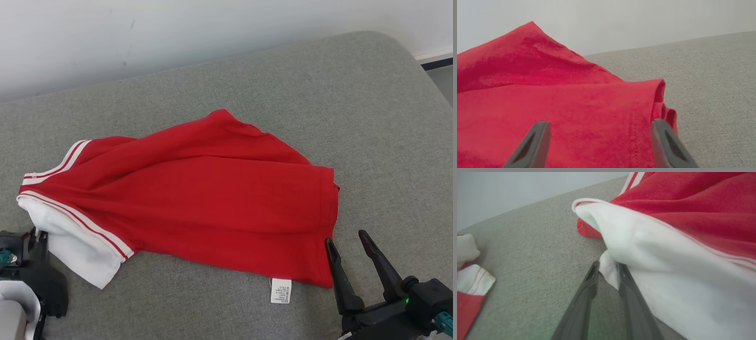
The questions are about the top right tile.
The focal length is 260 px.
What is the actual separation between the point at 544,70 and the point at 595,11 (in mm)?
327

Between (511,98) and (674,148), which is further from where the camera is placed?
(511,98)

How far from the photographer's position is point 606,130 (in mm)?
198

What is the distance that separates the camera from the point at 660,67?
1.221ft

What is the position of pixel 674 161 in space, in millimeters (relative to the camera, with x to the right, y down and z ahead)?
(24, 27, 85)

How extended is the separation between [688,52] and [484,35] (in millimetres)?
471

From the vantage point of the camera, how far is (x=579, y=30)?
61.5 centimetres

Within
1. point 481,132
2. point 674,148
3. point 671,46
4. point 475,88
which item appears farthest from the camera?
point 671,46

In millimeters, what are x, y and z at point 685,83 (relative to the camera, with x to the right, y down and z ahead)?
(100, -1, 319)

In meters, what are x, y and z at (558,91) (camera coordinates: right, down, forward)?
(-0.050, 0.009, 0.261)

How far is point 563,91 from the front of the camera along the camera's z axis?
0.844 ft

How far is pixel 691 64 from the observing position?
368 millimetres

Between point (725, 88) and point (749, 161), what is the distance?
0.383 ft

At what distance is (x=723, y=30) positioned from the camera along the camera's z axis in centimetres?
61.0

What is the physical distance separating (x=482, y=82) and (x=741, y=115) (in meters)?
0.298

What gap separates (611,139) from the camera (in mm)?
193

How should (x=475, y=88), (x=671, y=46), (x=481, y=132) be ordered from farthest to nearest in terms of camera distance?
(x=671, y=46) → (x=475, y=88) → (x=481, y=132)

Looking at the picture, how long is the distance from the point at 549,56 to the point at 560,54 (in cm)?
1.4

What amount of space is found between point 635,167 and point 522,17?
1.702 ft

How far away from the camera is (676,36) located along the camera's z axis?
61.8 centimetres

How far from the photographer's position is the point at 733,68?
34.0 centimetres

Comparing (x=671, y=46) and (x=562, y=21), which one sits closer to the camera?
(x=671, y=46)

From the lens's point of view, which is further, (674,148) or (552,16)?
(552,16)
